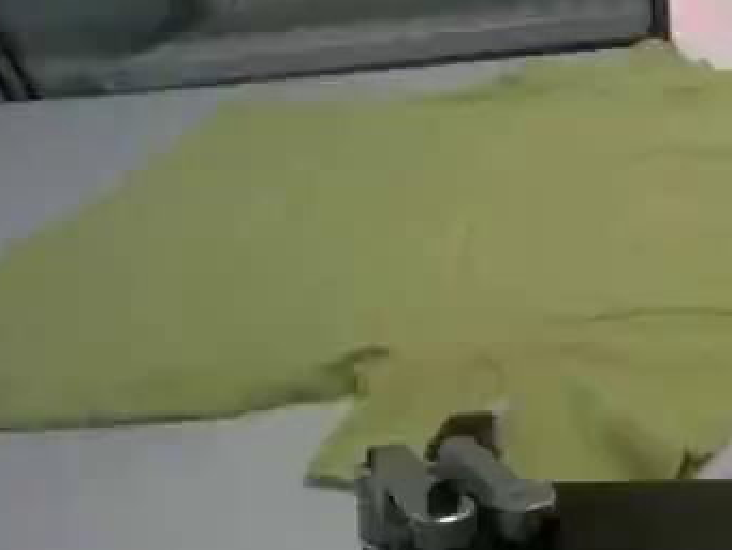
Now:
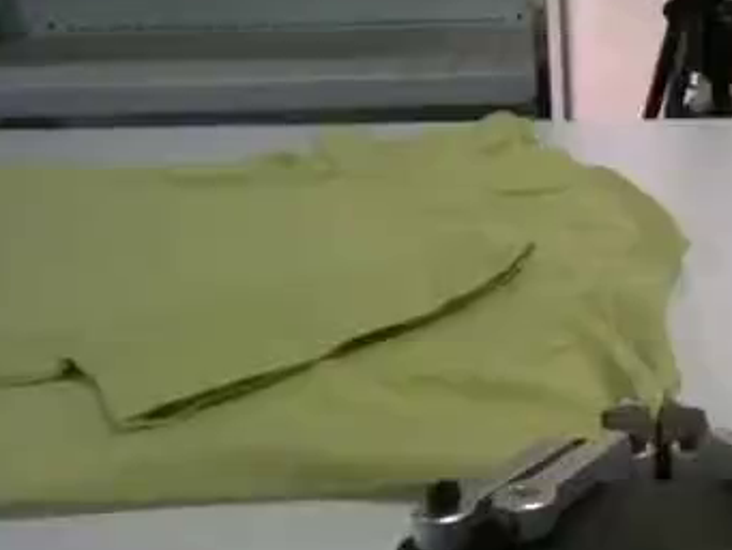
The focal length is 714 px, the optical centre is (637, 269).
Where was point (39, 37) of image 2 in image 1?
[227, 15]
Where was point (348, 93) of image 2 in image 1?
[493, 38]
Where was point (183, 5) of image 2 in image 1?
out of view
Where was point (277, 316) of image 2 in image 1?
[555, 173]
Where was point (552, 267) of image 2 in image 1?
[722, 137]
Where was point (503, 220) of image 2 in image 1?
[678, 112]
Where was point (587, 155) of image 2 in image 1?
[723, 67]
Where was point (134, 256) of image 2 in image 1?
[441, 148]
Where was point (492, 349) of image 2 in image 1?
[699, 180]
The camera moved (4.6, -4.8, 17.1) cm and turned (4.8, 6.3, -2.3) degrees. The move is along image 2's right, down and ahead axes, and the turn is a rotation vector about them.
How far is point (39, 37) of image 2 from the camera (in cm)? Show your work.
In image 1: (227, 15)
Lens distortion: too large to triangulate
Estimated depth ≈ 117.5 cm
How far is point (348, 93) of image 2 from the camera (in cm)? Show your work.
In image 1: (493, 38)
Lens distortion: small
With the camera's turn undone = (493, 38) rotated by (-4.8, -6.3, 2.3) degrees = (422, 90)
Shift in x = 422 - 348 = 74 px
Pixels from centre = 422 - 637 = -215 px
Depth = (focal length × move right - pixels from centre × move ahead) / shift = (714 × 4.6 - (-215) × 17.1) / 74 = (3284.4 - (-3676.5)) / 74 = 6960.9 / 74 = 94.1 cm
